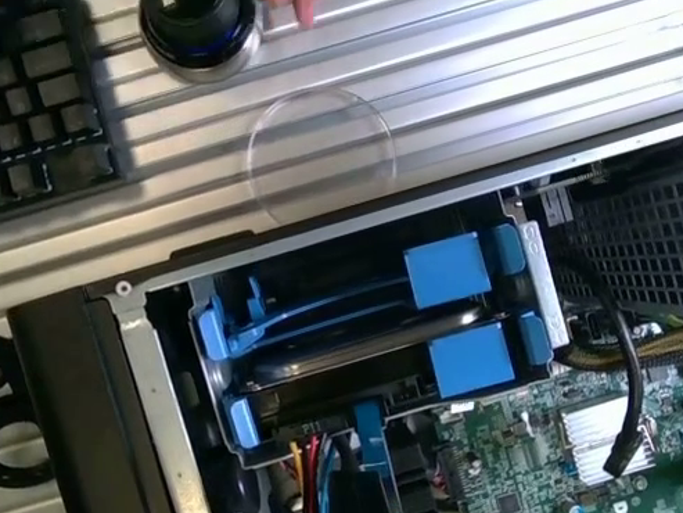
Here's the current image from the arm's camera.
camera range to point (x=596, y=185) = 0.218 metres
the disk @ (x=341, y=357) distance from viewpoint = 0.194 metres
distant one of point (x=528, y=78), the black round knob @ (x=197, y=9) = point (x=528, y=78)
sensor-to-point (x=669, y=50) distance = 0.368 metres
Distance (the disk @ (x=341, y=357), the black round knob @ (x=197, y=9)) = 0.213 metres
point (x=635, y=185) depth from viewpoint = 0.218 metres
